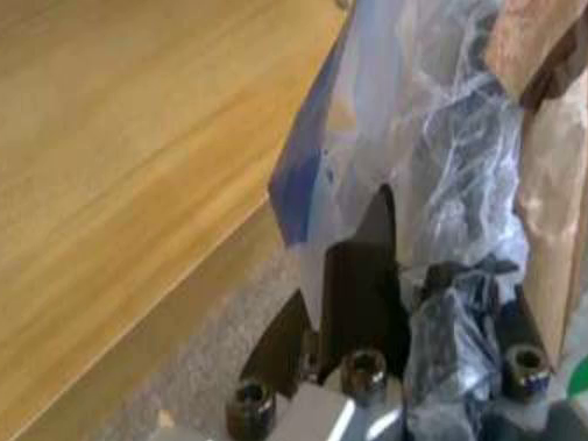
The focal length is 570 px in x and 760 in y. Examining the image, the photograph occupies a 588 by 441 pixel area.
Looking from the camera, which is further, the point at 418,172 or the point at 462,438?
the point at 418,172

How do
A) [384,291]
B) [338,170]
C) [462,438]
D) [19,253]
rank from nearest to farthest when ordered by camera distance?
[462,438] < [384,291] < [338,170] < [19,253]

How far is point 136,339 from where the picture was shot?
0.335 metres

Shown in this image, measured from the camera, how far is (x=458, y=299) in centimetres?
10.6

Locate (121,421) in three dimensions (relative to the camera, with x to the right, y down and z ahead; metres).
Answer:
(-0.108, 0.096, 0.371)

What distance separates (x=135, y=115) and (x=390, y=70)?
0.267 metres

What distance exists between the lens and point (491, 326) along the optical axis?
10.6 cm

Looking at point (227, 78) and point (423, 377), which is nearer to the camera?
point (423, 377)

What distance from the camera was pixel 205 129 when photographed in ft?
1.274

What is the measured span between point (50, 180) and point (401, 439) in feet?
0.973

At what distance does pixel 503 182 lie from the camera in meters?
0.116

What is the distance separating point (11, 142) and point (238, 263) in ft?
0.484

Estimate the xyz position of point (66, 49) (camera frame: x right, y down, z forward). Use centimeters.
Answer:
(-14.7, -8.4, 39.0)

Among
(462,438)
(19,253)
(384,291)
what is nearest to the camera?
(462,438)

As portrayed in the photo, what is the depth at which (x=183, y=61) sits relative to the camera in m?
0.411

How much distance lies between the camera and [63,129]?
0.362 meters

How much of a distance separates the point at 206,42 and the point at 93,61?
7.8cm

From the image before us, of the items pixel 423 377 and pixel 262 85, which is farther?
pixel 262 85

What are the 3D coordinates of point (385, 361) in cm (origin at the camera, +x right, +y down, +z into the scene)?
(1.7, 2.0, 10.4)

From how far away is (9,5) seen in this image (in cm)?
39.4

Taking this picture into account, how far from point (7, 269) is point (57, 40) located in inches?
5.22

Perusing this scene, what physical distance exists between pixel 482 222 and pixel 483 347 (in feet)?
0.072

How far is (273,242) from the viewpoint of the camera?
44.2 cm
